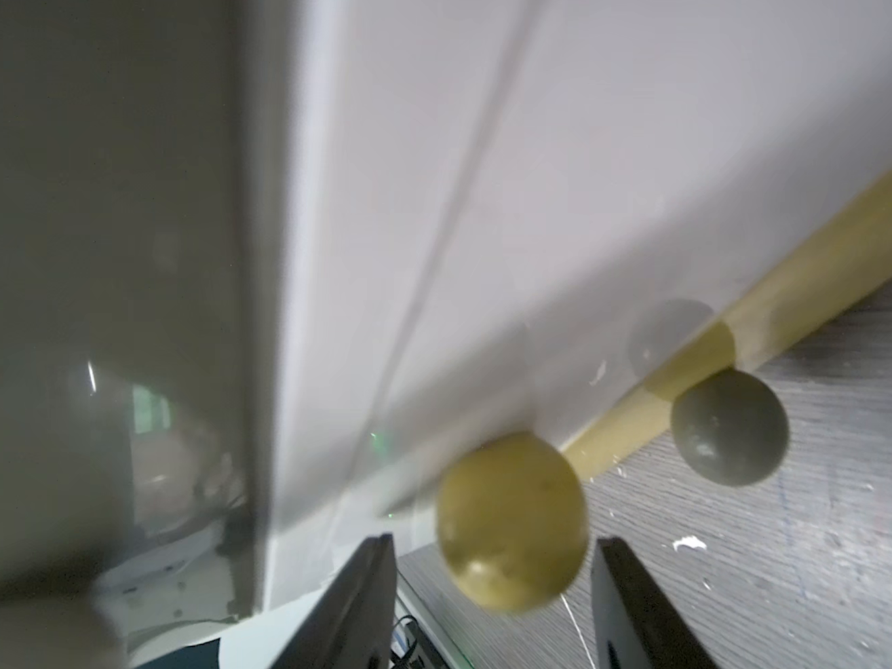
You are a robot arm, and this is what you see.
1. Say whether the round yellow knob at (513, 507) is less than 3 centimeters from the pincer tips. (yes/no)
yes
